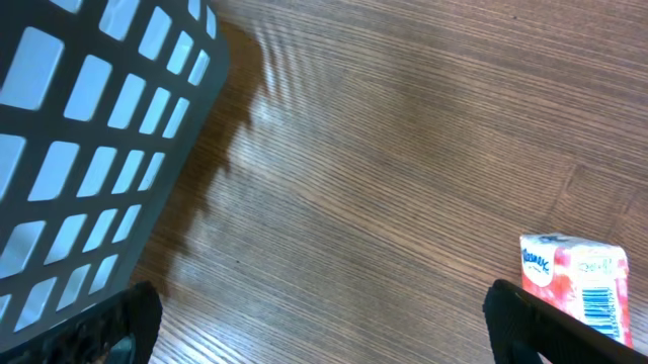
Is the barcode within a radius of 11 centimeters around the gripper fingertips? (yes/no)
no

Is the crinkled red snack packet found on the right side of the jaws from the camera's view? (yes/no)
yes

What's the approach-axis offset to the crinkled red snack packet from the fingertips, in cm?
5.7 centimeters

